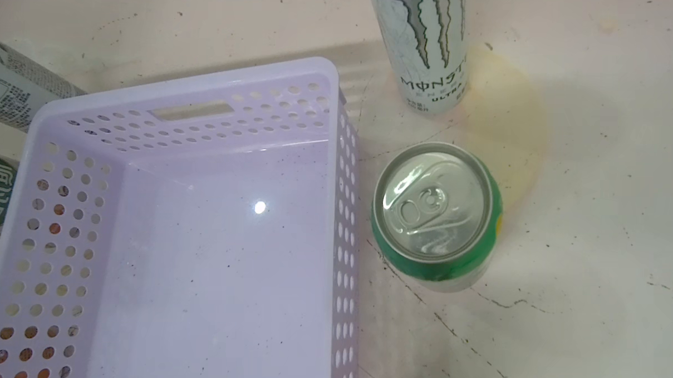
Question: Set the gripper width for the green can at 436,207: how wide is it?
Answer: around 6.0 cm

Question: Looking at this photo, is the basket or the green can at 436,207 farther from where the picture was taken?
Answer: the basket

